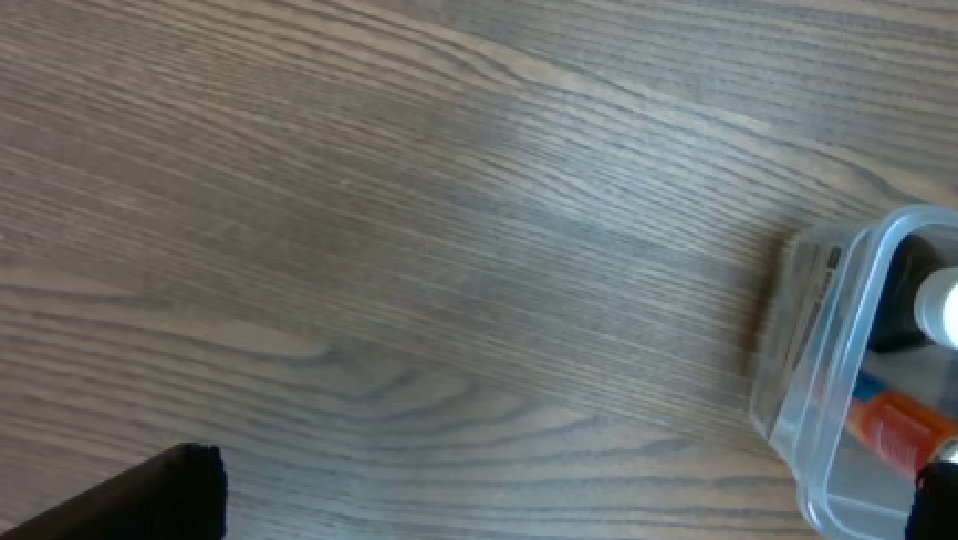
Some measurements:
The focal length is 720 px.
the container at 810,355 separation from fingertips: 0.216 m.
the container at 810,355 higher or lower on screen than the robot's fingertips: Higher.
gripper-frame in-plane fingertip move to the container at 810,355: Right by 0.098 m; down by 0.098 m.
